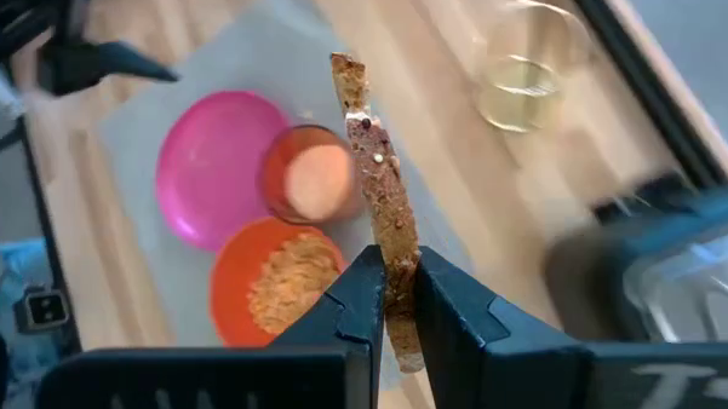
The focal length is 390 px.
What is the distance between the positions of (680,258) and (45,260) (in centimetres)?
71.4

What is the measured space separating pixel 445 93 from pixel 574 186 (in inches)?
6.50

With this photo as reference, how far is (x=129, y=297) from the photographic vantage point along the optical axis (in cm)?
51.9

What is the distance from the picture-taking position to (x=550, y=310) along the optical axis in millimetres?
384

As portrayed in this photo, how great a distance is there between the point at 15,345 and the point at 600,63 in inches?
32.05

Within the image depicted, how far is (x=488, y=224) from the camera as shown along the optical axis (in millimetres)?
410

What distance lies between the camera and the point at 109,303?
1.726ft

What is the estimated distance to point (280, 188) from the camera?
371 millimetres

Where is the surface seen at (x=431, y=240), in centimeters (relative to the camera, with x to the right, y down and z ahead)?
(7.1, 3.8, 42.3)

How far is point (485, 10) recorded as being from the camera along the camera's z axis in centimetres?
43.8

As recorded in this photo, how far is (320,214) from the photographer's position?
1.249 feet

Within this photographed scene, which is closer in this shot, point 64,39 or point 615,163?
point 64,39

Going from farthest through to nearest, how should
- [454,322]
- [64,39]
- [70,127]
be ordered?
[70,127] → [64,39] → [454,322]

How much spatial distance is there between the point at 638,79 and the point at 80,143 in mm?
698

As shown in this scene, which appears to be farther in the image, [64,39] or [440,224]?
[440,224]

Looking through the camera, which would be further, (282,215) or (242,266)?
(242,266)

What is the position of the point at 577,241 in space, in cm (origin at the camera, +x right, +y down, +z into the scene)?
(19.5, 3.4, 36.2)

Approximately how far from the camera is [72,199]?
56.5cm

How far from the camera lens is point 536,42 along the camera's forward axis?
419 millimetres

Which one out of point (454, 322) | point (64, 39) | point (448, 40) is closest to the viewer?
point (454, 322)

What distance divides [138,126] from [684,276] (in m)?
0.607

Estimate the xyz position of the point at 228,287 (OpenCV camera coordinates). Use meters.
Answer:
(-0.141, 0.086, 0.419)

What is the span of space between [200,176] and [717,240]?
499 mm
